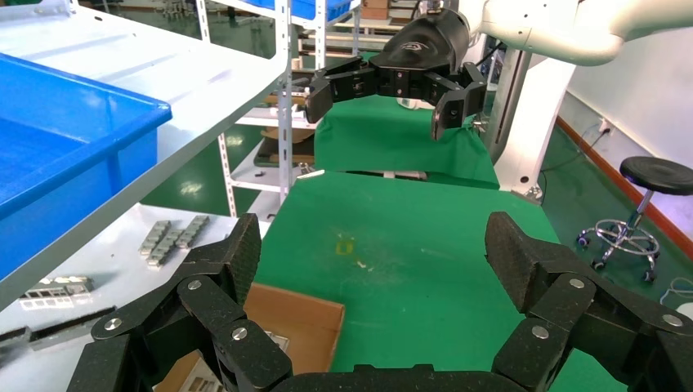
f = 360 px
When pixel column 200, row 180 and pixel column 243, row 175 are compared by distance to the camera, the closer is pixel column 243, row 175.
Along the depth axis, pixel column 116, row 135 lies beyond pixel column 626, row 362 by 21 centimetres.
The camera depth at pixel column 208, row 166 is 249 centimetres.
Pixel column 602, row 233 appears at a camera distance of 204 centimetres.
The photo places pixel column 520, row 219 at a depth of 80 centimetres.
